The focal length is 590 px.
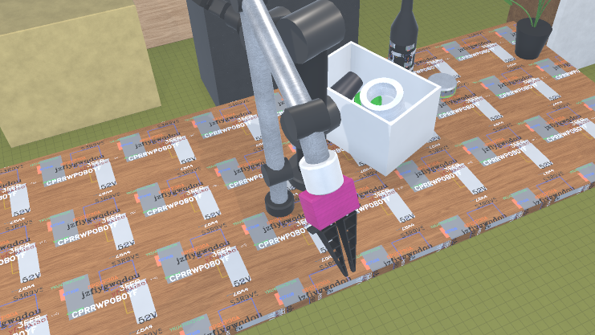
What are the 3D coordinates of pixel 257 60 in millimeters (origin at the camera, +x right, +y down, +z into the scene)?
(-78, -208, 1147)

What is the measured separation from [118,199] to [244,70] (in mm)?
1512

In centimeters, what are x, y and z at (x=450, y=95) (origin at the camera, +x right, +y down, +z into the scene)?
(44.2, -20.8, 167.6)

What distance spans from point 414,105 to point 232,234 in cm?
53.0

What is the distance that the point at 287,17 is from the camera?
1138 millimetres

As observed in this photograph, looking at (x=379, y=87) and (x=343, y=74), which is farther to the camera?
(x=343, y=74)

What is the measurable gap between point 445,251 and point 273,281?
1.264 metres

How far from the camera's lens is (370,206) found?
4.610 feet

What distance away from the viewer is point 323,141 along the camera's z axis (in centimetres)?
92.9

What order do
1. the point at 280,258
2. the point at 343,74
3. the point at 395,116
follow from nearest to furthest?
the point at 280,258, the point at 395,116, the point at 343,74

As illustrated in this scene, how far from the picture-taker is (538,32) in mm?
1738

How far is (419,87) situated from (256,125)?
0.455 meters

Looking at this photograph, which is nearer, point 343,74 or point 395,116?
point 395,116

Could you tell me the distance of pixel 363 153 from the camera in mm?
1489

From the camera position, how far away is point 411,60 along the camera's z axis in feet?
5.434

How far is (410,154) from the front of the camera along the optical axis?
151.8 centimetres

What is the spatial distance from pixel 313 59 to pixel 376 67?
1.399 ft

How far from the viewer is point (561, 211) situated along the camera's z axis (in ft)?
8.090

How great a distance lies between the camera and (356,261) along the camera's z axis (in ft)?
4.242

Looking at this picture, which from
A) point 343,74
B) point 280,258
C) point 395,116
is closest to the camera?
point 280,258

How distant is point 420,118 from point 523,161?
11.79 inches

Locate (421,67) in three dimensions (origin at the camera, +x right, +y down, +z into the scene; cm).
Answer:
(38.3, -30.6, 179.1)
